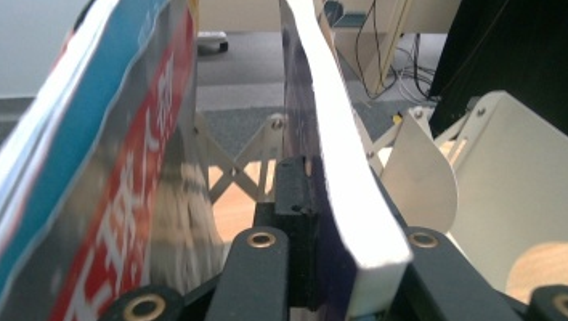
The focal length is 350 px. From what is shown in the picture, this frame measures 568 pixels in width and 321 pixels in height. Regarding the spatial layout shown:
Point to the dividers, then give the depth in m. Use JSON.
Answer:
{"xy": [539, 190], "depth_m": 0.297}

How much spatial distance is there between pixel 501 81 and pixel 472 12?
13.55 inches

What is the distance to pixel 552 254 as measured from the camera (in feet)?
1.321

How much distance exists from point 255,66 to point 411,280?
1905 millimetres

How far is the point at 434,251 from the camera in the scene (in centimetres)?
6.8

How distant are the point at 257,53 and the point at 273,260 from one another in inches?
80.07

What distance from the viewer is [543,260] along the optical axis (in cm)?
39.4

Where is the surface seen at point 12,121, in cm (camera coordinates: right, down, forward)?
(-108.1, -15.6, 138.3)

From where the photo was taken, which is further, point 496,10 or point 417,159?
point 496,10

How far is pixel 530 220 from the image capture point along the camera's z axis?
1.008 feet

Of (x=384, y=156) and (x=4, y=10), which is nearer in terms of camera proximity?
(x=384, y=156)

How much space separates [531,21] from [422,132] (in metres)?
1.352

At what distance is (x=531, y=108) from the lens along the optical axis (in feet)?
4.582

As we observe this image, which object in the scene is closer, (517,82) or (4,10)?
(4,10)

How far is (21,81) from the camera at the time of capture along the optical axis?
52.64 inches

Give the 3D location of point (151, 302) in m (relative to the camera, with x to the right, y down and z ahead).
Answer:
(-0.023, 0.025, 0.060)

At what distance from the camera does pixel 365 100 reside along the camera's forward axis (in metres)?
1.756

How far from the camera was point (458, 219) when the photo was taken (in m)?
0.392
